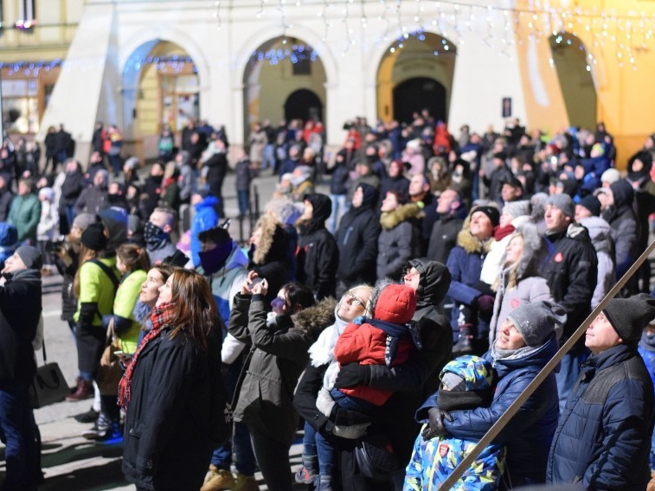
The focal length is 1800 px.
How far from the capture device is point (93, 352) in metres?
13.5

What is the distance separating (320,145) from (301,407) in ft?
123

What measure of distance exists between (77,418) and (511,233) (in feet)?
12.5

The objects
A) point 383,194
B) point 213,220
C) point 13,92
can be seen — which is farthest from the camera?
point 13,92

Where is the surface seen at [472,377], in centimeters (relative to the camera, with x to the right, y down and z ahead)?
(62, 56, 766)

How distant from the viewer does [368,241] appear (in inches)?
641

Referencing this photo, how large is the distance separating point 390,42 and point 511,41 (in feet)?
23.3

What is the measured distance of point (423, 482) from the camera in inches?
304

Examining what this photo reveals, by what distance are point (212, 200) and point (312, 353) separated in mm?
8554

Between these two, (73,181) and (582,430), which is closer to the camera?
(582,430)

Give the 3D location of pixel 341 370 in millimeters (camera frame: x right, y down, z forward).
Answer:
(65, 585, 8424)

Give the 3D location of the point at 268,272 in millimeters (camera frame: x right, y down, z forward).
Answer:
(-355, 165, 10876)

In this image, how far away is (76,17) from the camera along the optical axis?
63.8 m

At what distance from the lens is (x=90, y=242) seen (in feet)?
43.2

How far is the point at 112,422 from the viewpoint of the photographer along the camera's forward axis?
13084 mm

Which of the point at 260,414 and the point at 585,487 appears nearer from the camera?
the point at 585,487

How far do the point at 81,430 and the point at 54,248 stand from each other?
2.52 m

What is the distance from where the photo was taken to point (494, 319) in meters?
11.6

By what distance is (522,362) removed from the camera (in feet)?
25.3

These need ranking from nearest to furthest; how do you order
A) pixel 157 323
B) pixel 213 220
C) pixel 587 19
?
1. pixel 157 323
2. pixel 213 220
3. pixel 587 19

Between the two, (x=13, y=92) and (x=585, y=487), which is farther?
(x=13, y=92)

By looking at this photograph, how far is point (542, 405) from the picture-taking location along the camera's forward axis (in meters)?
7.66

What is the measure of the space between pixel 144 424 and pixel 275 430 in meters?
1.84
